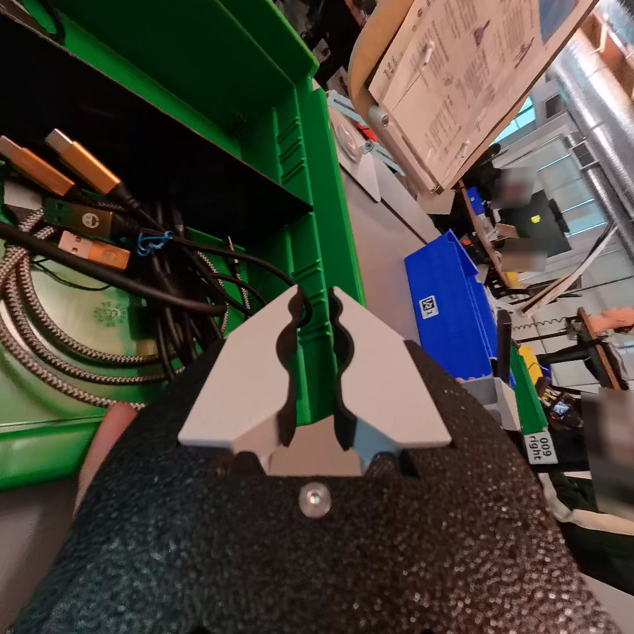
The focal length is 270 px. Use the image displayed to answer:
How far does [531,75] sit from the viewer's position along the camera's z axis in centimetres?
43.4

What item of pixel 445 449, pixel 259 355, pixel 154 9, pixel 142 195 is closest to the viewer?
pixel 445 449

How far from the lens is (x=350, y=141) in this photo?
51.4cm

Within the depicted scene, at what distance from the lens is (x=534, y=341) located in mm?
4848

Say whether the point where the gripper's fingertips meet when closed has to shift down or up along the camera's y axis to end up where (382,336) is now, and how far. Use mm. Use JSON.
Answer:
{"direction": "down", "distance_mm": 22}

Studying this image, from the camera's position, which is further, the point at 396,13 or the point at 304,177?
the point at 396,13

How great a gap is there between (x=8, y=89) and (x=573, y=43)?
26.769 feet

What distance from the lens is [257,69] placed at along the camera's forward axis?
0.23 m

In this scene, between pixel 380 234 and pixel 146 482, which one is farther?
pixel 380 234

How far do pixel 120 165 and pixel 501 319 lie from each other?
0.31 meters

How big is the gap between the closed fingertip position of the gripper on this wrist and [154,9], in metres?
0.23

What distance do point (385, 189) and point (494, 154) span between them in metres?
3.75

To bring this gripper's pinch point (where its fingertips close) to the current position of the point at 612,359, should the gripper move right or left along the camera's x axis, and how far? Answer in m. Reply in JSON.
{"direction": "right", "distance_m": 2.431}

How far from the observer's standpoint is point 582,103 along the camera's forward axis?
482.6 centimetres

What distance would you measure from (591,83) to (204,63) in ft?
24.97

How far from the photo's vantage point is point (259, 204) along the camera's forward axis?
0.610 ft

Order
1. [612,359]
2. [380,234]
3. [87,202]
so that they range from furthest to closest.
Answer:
[612,359], [380,234], [87,202]

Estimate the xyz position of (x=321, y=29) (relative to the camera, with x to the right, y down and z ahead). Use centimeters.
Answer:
(2.6, -159.0, 147.2)

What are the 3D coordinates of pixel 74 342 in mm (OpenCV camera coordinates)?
(-116, 12, 127)

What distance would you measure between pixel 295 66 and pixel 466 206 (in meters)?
3.71

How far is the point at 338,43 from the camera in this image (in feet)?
5.21

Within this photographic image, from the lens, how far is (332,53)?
5.404 feet

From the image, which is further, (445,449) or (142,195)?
(142,195)

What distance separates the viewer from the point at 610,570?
0.85 metres

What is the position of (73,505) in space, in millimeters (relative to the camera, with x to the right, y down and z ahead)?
(-109, 84, 119)

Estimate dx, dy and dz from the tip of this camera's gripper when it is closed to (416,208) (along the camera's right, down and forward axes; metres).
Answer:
(0.313, -0.326, 0.680)

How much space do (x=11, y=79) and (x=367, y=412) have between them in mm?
178
